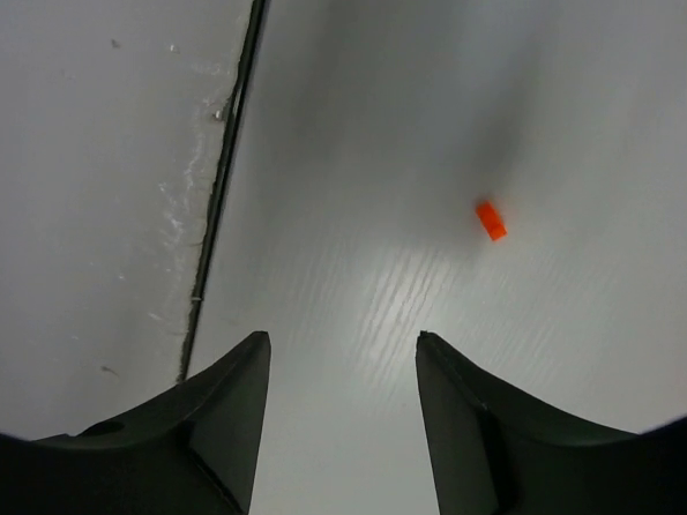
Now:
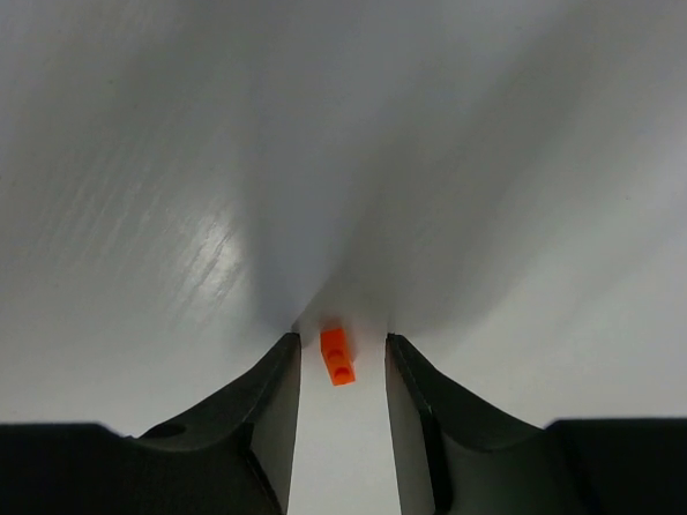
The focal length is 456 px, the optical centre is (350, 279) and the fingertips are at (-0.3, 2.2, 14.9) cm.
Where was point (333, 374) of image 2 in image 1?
[489, 229]
